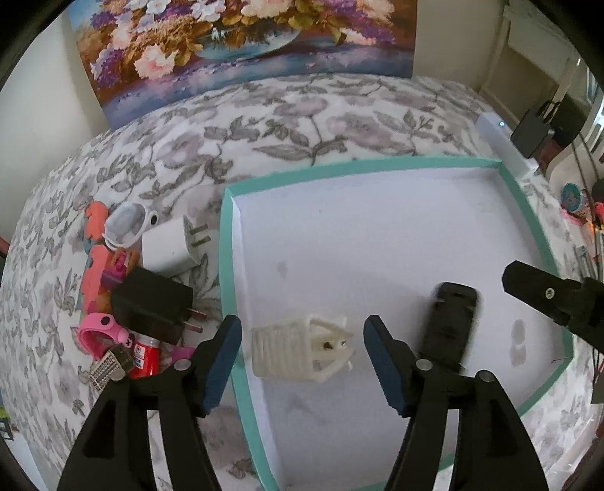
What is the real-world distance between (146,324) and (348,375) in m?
0.136

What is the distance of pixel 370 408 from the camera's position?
0.410ft

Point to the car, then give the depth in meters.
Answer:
[451, 321], 0.115 meters

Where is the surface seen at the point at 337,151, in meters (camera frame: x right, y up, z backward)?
(0.036, 0.106, -0.210)

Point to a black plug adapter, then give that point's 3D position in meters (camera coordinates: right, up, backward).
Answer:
(151, 302), at (-0.097, -0.028, -0.126)

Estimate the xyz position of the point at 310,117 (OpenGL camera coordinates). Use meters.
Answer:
(0.012, 0.166, -0.236)

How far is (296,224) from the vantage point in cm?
17.8

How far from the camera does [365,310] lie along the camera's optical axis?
151 millimetres

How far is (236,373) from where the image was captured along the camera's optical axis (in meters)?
0.118

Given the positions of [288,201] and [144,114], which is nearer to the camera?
[288,201]

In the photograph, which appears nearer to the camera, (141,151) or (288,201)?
(288,201)

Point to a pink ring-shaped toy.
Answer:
[102,329]

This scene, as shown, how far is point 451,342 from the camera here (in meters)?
0.109

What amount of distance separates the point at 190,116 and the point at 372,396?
0.391m

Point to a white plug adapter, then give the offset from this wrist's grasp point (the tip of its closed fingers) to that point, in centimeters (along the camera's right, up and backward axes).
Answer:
[172,251], offset (-9.4, 4.0, -2.1)

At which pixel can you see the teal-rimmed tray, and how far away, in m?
[227,264], 0.143 m

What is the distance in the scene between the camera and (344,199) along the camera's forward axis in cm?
18.4

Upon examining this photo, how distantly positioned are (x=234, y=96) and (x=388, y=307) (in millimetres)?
341

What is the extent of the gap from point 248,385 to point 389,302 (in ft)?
0.353

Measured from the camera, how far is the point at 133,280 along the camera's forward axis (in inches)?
5.11

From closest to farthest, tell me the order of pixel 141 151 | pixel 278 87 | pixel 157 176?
pixel 157 176
pixel 141 151
pixel 278 87

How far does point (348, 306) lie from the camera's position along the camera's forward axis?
0.501 feet
